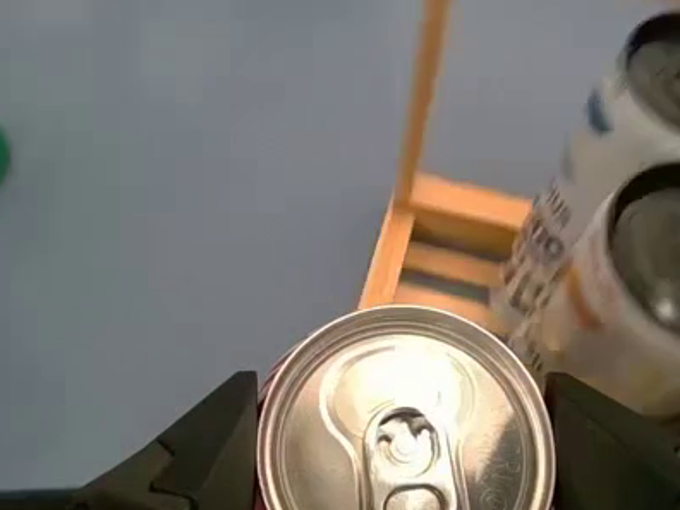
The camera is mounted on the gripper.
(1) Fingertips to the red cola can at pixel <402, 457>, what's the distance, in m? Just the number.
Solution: 0.014
